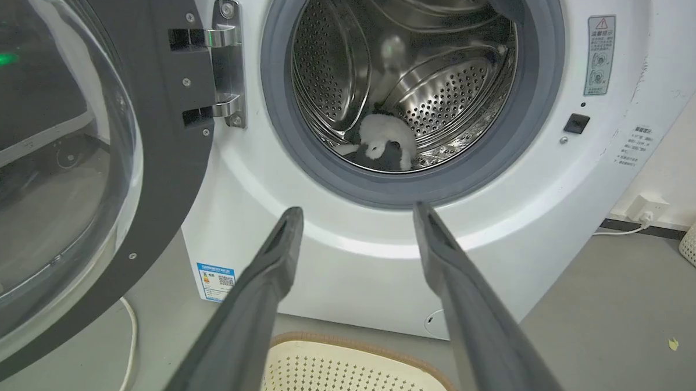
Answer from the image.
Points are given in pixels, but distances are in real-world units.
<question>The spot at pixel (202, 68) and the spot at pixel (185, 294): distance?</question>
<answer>50.5 cm.</answer>
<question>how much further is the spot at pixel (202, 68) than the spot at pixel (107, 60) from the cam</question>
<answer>6.3 cm.</answer>
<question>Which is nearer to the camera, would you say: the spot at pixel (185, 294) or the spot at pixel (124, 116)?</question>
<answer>The spot at pixel (124, 116).</answer>
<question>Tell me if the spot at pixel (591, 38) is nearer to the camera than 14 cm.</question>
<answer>No.</answer>
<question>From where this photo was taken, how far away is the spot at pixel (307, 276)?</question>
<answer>48.6 cm.</answer>
